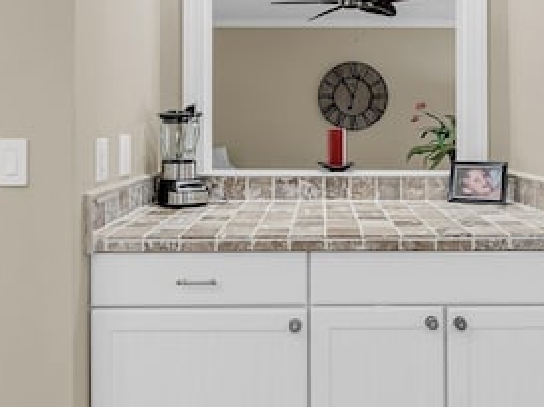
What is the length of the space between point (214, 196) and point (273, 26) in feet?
3.36

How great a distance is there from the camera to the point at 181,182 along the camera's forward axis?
7.59 feet

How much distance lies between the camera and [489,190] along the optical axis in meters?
2.36

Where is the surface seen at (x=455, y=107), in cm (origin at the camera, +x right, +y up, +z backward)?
(73, 38, -261)

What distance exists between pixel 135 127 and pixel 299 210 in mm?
616

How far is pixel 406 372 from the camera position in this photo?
1.86 metres

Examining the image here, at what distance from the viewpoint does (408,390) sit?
1.86 m

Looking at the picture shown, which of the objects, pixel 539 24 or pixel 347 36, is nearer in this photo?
pixel 539 24

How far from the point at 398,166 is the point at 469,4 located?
69cm

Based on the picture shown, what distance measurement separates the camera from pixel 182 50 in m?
2.52

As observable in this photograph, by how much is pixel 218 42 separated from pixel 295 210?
0.88m

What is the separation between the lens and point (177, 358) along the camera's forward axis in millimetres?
1896

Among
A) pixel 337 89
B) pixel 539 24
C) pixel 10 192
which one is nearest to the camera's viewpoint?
pixel 10 192

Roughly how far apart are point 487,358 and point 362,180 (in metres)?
0.92

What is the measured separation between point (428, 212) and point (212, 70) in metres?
1.04

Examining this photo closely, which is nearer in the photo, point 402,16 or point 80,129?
point 80,129

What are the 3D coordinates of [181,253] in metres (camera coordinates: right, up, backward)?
(-0.24, -0.13, -1.87)

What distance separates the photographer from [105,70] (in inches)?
77.2

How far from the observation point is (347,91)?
11.9 ft

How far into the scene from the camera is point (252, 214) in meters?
2.23

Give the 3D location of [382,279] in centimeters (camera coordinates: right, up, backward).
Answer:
(30, -20, -185)

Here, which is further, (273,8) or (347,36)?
(347,36)

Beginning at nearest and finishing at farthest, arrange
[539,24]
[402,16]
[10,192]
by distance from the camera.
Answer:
[10,192]
[539,24]
[402,16]
